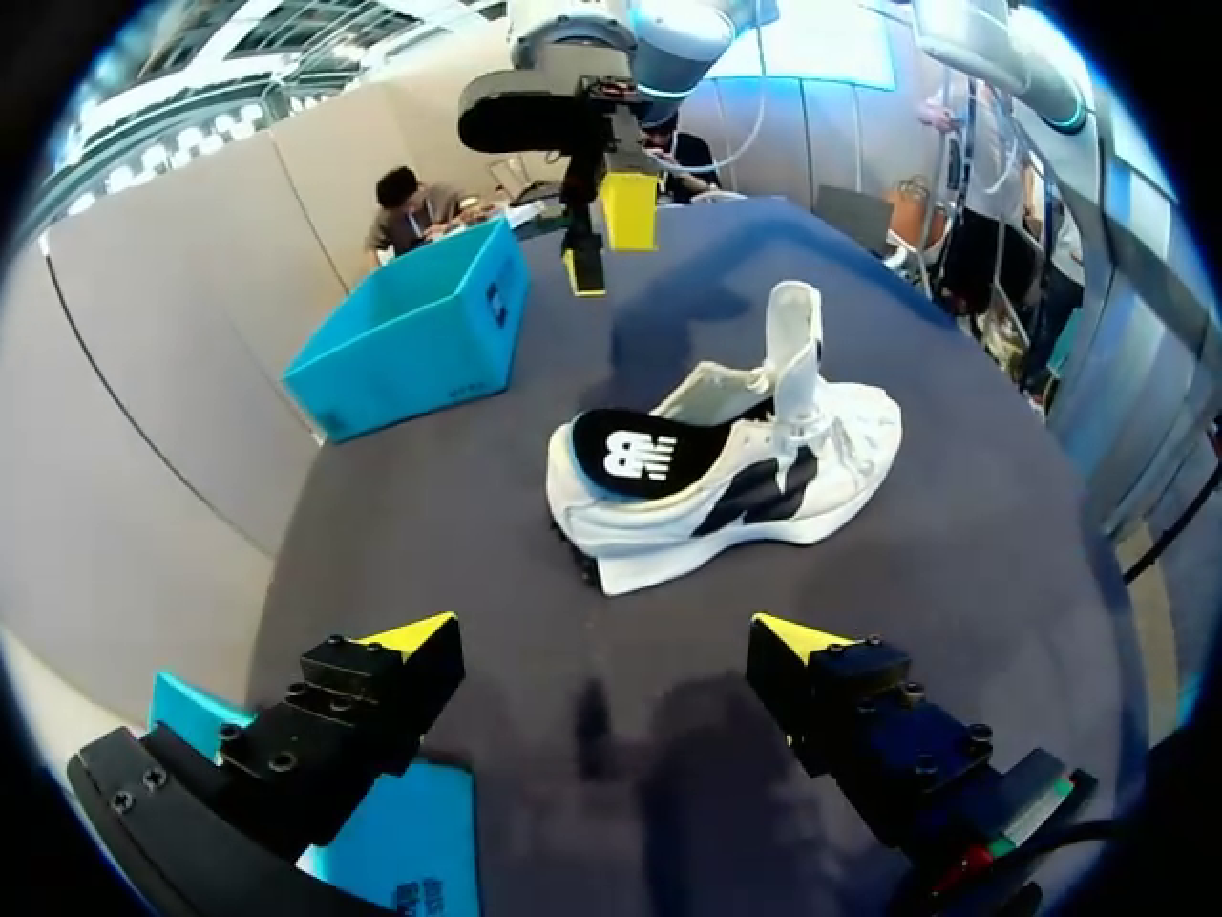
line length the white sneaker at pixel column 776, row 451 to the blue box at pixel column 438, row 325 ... 36.3 centimeters
